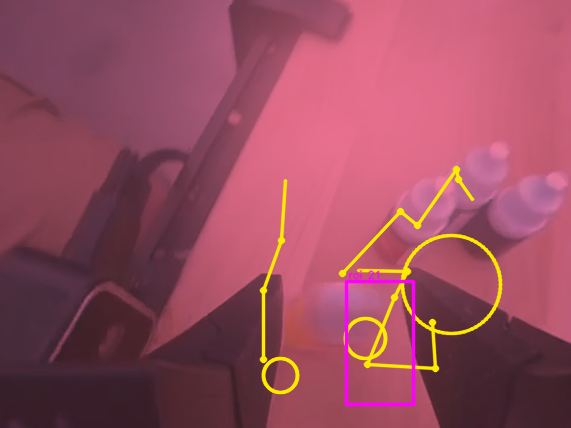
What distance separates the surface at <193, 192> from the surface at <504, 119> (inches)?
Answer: 6.0
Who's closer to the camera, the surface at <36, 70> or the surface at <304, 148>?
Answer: surface at <304, 148>
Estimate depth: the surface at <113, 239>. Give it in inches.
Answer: 4.4
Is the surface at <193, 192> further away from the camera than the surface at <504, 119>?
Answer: no
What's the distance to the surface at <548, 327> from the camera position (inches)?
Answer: 5.7
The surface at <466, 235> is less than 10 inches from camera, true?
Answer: yes
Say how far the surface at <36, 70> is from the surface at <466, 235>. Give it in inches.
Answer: 58.1
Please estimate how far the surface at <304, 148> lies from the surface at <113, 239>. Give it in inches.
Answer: 3.6
